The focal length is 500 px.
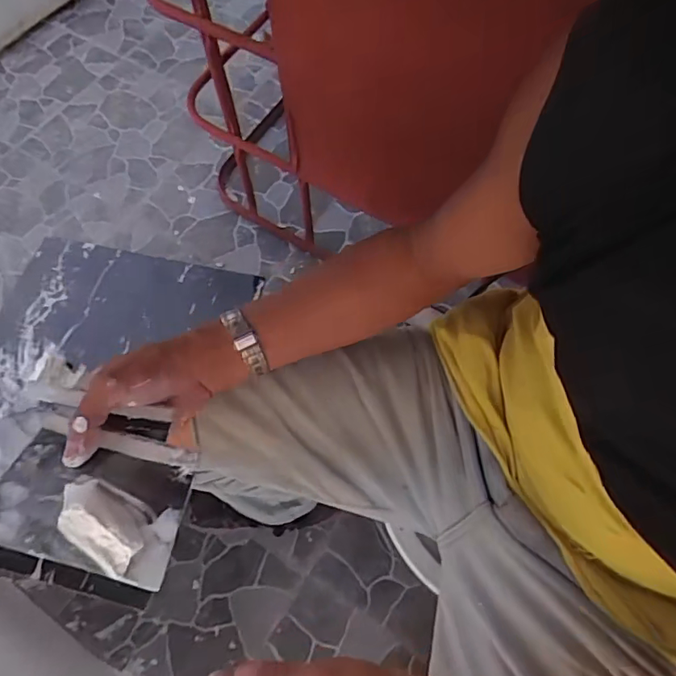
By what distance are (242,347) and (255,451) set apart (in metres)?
0.116

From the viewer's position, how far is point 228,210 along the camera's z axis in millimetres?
1130

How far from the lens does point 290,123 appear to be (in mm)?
760

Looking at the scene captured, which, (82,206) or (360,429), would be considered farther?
(82,206)

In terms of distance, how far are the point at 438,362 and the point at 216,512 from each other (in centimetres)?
49.9

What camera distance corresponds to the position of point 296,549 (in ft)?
2.803

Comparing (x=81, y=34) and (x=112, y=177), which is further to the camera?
(x=81, y=34)

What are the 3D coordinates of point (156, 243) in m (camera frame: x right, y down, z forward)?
(-0.395, -0.207, 1.081)

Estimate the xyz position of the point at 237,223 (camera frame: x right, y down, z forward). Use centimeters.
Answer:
(-22.5, -25.8, 111.1)

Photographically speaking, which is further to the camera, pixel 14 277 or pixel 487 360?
pixel 14 277

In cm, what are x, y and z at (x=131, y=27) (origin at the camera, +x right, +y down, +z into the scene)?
(-56.8, -85.5, 136.6)

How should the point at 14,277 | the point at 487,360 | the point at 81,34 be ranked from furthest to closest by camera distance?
1. the point at 81,34
2. the point at 14,277
3. the point at 487,360

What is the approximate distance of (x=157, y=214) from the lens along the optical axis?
114.9 cm

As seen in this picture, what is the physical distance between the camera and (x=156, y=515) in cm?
35.2

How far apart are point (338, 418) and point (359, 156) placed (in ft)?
1.341

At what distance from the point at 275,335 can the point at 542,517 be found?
27.0 centimetres

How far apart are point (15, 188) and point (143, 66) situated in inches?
18.22

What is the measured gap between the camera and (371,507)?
508 mm

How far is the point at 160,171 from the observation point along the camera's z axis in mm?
1182

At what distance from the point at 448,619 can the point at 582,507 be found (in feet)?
0.634

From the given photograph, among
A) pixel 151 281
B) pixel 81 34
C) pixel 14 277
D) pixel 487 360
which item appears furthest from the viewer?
pixel 81 34

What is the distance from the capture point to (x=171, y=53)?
1.324m

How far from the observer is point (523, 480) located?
41.4 centimetres
